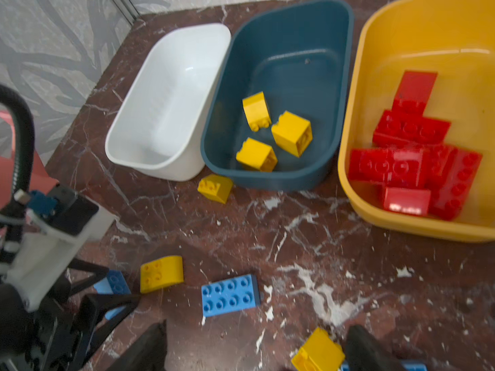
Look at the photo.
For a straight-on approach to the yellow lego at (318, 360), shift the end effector 2.4 in right and 4.7 in down.
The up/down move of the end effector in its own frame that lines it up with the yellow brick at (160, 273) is 4.8 in down.
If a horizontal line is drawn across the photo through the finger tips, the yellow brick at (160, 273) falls above it.
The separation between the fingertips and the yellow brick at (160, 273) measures 9.3 in.
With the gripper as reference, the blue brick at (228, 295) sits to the left.
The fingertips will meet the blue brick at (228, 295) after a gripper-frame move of 1.0 in left, 4.5 in down and 4.9 in forward.
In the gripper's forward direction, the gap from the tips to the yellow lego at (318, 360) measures 2.3 in.
